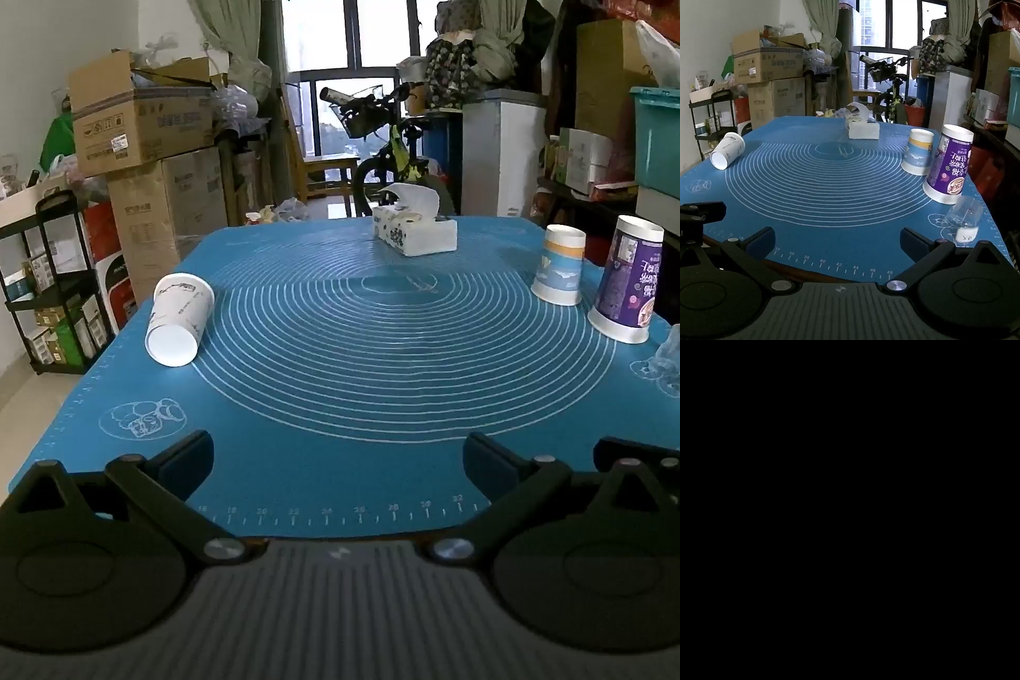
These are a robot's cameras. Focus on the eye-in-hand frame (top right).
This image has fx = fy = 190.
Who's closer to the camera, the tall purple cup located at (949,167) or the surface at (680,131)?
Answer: The nearer one is the tall purple cup located at (949,167).
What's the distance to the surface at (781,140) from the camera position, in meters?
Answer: The surface at (781,140) sits about 0.548 m away.
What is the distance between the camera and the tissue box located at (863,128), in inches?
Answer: Around 21.7 in.
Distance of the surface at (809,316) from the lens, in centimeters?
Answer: Estimated at 4.1 cm.
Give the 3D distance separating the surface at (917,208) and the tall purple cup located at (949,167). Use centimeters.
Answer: About 8.4 cm apart.
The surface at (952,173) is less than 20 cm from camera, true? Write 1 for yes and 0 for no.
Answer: 0
